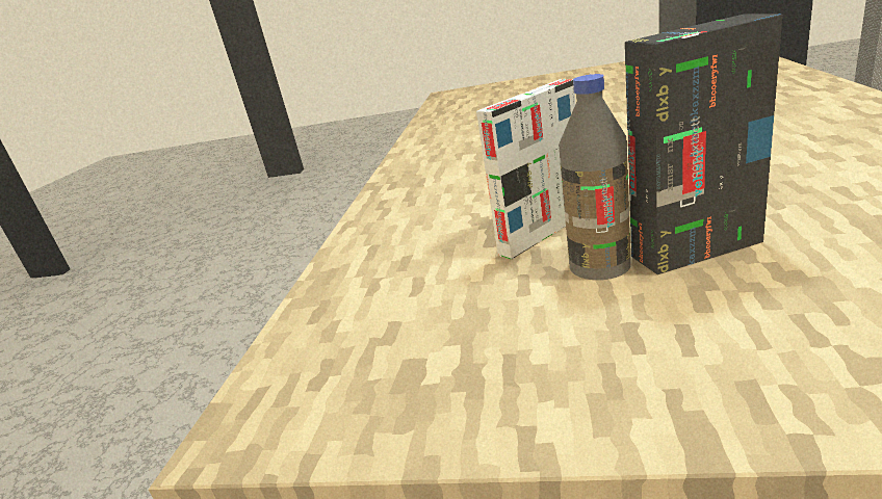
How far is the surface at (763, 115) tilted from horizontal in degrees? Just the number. 90
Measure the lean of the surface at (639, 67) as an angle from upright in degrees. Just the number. 0
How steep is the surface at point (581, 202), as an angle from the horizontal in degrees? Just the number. 90
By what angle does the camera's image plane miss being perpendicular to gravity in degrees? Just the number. 65
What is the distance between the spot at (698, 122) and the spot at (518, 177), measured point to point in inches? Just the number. 8
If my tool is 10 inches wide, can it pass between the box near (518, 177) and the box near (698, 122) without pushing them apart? no
